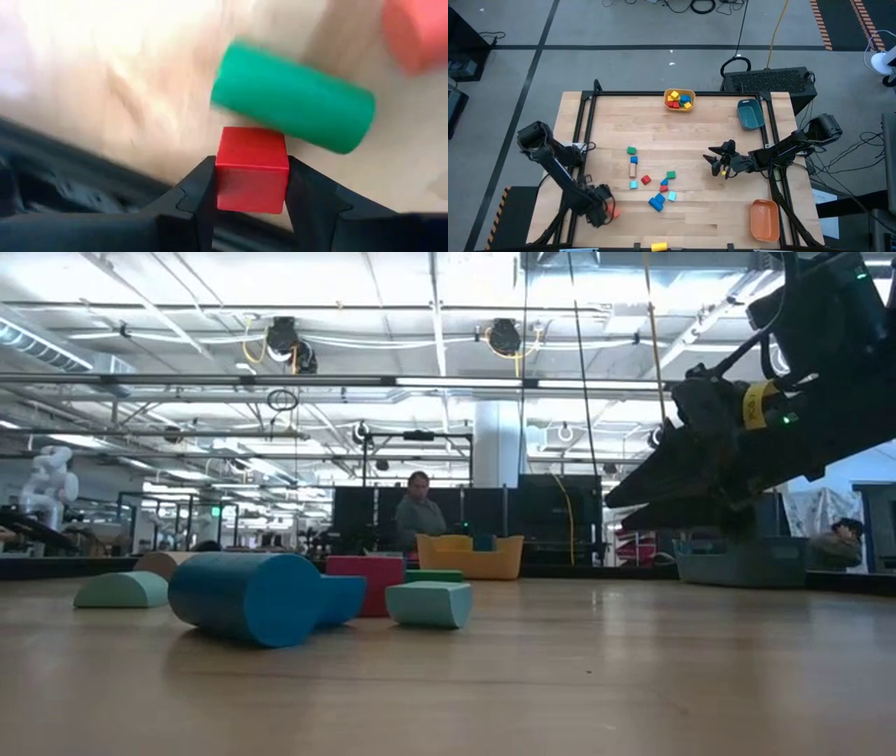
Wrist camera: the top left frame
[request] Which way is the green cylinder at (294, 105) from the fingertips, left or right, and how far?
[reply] 1.5 cm right, approximately.
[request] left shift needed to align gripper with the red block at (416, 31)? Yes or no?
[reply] No.
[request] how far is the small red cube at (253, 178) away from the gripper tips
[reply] Around 1.9 cm, I'd say.
